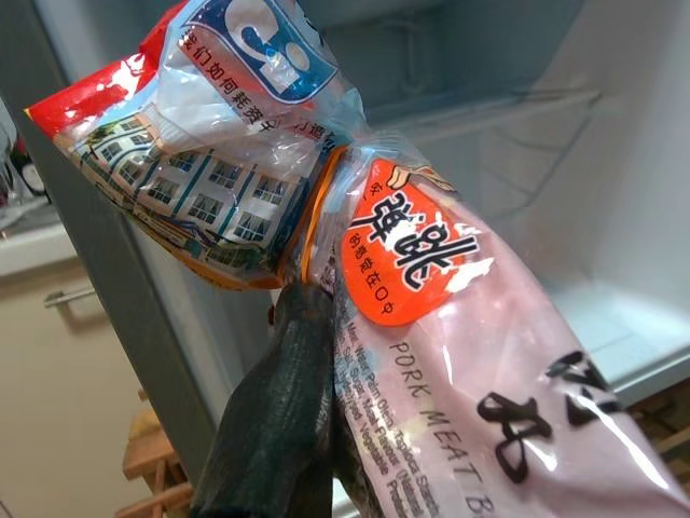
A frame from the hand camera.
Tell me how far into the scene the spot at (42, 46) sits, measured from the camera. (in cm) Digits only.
14.8

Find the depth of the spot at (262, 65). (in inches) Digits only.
2.9

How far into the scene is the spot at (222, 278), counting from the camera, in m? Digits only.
0.095

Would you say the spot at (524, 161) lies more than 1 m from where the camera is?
No

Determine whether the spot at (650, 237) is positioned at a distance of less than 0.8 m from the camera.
Yes

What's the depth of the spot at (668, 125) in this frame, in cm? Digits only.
32.2

